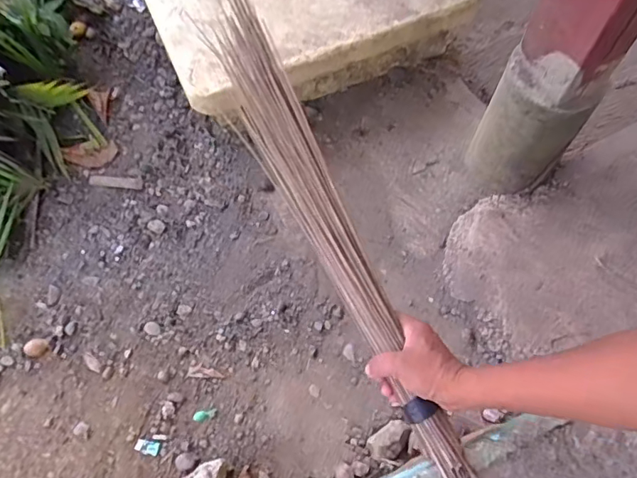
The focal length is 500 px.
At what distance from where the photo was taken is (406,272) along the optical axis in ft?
4.00

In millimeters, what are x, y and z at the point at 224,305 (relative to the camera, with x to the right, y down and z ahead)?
(-223, 159, 1206)

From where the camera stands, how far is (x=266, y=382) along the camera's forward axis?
3.729 ft

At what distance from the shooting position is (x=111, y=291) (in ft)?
3.98

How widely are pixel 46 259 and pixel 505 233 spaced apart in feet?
3.65

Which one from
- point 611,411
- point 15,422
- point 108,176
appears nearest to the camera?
point 611,411

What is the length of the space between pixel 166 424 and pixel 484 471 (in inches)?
32.06

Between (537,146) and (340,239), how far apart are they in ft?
2.47

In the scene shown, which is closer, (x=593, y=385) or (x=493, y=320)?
(x=593, y=385)

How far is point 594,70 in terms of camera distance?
908 mm

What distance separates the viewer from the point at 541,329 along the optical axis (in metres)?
1.12

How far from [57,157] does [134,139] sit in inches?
7.53

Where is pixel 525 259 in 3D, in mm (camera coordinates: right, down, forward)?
(495, 49, 1186)

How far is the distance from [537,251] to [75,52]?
4.341ft

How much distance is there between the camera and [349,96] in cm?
142.4

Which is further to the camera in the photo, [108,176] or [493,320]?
[108,176]

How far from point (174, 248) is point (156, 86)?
0.49 meters

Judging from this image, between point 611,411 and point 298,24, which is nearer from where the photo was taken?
point 611,411

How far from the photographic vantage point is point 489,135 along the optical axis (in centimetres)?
110.8

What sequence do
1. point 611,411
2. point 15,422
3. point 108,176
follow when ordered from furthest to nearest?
point 108,176 → point 15,422 → point 611,411

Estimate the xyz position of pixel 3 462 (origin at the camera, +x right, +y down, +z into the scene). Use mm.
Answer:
(-662, 473, 1085)

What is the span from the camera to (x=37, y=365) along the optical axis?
3.790ft

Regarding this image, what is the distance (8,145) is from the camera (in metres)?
1.26
